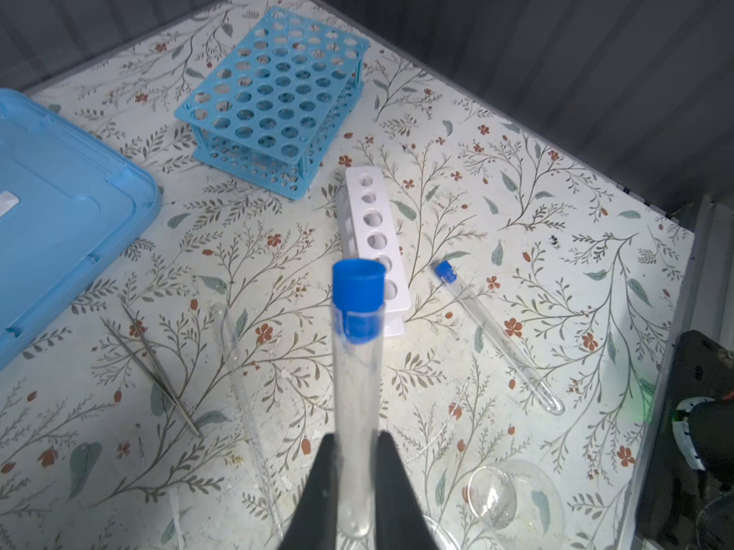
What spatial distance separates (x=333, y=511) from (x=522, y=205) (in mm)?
382

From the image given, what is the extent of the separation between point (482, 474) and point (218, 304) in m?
0.259

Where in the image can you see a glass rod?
[243, 381]

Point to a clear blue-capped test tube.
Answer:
[355,381]

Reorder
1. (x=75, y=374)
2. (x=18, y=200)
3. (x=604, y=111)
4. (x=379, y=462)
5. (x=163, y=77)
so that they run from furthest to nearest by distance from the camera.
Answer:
1. (x=604, y=111)
2. (x=163, y=77)
3. (x=18, y=200)
4. (x=75, y=374)
5. (x=379, y=462)

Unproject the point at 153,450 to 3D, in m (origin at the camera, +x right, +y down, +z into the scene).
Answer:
(-0.160, 0.123, 0.225)

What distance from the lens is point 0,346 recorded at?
0.232m

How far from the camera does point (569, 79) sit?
0.433 metres

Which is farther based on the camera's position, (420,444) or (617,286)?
(617,286)

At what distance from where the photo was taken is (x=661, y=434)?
0.927 ft

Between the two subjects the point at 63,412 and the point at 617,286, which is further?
the point at 617,286

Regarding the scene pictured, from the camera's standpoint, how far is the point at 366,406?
0.276ft

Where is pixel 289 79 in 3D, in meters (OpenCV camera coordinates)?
(-0.083, -0.194, 0.326)

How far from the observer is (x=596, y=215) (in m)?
0.383

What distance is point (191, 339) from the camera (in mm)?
261

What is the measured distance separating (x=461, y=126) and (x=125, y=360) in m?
0.443

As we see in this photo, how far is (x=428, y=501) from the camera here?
23.8 centimetres

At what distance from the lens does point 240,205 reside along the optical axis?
321 mm

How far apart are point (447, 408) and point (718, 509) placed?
8.78 inches
